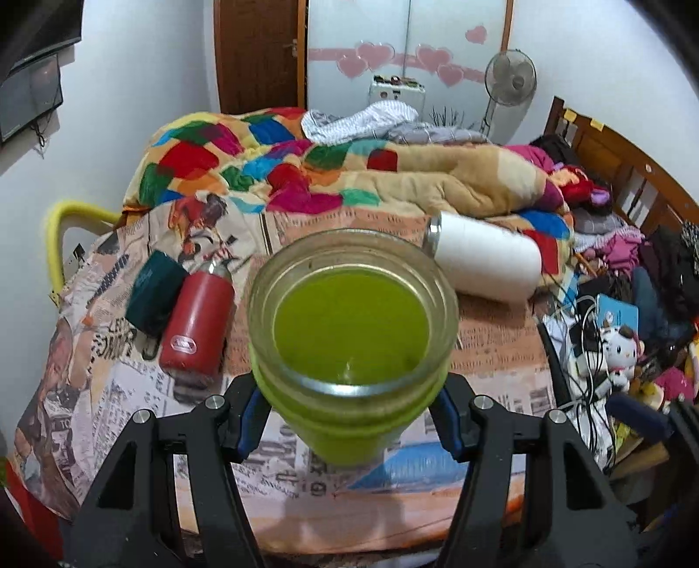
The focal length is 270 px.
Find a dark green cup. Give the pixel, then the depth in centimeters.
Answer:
(152, 294), 23.4 centimeters

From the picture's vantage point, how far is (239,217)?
484 mm

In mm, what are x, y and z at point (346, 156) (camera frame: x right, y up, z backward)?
(-9, 350, -692)

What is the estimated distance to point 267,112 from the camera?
0.885m

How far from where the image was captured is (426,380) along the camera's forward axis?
0.063 metres

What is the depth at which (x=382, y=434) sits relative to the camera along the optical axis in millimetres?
66

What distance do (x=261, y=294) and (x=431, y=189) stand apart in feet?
1.933

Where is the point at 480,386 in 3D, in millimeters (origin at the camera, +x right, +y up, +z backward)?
(135, -109, -239)

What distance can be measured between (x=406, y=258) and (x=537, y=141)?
1.565 m

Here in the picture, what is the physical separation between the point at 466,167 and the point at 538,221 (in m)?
0.234

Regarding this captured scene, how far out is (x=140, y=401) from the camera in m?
0.207

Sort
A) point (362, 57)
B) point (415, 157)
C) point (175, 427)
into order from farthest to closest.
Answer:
point (362, 57) > point (415, 157) > point (175, 427)

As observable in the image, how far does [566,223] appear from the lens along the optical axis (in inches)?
22.38

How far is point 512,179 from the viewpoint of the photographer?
21.48 inches

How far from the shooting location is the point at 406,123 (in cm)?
72.3

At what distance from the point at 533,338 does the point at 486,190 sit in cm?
43.2

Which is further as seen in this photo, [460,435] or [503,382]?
[503,382]

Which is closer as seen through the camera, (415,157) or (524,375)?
(524,375)
